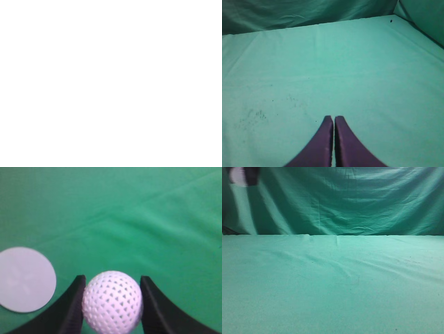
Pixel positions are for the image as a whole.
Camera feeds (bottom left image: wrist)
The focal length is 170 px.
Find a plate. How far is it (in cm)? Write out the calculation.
Location: (24, 278)
Edge pixels: (28, 248), (28, 312)
Span in pixels = 312 - 248 = 64 px
Actual span ≈ 11.3 cm
Distance from the camera = focal length * actual span / span in pixels = 170 * 11.3 / 64 = 30.0 cm
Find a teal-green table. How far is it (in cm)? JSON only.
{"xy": [146, 219], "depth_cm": 25.9}
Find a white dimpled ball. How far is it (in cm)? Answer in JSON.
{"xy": [112, 302], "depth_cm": 9.1}
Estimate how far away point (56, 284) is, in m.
0.296
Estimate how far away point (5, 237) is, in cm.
29.8
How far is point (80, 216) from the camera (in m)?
0.274
